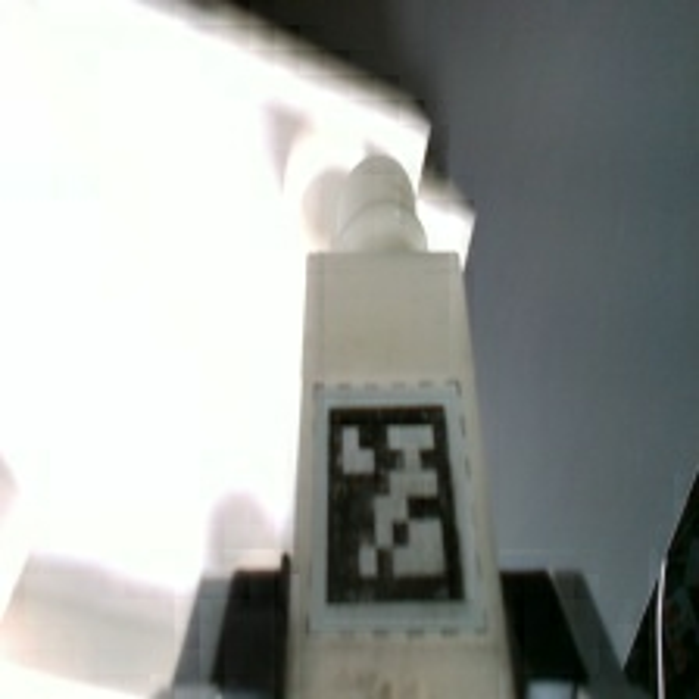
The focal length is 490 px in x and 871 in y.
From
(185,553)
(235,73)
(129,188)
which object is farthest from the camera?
(185,553)

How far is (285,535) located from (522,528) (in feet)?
0.36

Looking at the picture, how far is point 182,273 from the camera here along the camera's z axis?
18.2 centimetres

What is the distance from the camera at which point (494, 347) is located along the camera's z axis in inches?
8.16

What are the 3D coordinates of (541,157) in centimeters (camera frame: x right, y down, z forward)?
(7.2, -4.0, 19.0)

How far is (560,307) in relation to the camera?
20.6 cm

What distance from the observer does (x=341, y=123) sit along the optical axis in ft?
0.49

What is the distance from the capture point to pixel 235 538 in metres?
0.21

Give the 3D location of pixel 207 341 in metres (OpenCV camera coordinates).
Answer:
(-0.056, -0.001, 0.189)

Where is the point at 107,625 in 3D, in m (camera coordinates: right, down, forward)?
(-0.101, 0.065, 0.202)

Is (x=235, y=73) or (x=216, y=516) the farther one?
(x=216, y=516)

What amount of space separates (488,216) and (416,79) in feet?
0.14

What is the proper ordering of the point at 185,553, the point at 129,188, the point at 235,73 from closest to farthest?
the point at 235,73
the point at 129,188
the point at 185,553

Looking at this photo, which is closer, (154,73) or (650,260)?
(154,73)

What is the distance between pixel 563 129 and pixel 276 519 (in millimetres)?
144

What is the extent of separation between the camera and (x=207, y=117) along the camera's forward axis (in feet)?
0.56

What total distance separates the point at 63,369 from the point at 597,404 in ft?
0.72

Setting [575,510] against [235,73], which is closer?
[235,73]

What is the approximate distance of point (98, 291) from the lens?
18.0 cm

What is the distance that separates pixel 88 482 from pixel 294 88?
0.12 meters

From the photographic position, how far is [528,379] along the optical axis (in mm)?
213

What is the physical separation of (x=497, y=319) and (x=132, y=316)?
143 millimetres

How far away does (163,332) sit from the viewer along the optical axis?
18.6 centimetres
